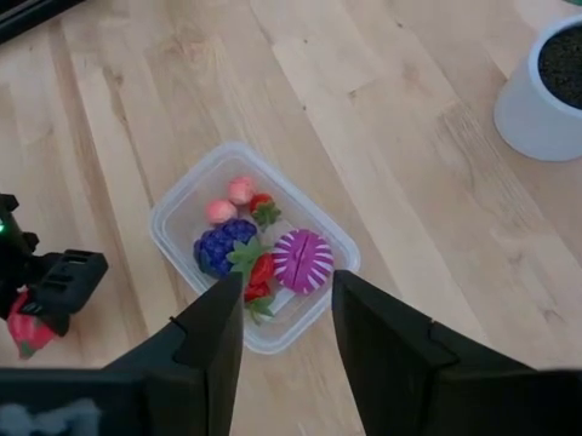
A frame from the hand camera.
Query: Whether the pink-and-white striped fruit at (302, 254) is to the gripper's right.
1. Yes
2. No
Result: 1
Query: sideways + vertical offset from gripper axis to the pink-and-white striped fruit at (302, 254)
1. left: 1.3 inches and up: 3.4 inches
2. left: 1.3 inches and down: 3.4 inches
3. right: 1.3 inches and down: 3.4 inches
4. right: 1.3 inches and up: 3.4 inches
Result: 3
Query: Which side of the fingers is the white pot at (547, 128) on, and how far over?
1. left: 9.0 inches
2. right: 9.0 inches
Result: 2
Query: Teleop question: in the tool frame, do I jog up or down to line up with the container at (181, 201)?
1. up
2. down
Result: 2
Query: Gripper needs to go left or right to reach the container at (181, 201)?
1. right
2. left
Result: 2
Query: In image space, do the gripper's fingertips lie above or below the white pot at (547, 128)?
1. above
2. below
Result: 2
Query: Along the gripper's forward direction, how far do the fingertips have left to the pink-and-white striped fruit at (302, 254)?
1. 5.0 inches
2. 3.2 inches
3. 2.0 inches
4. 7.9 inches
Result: 4
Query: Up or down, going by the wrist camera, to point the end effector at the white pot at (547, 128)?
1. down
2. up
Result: 2
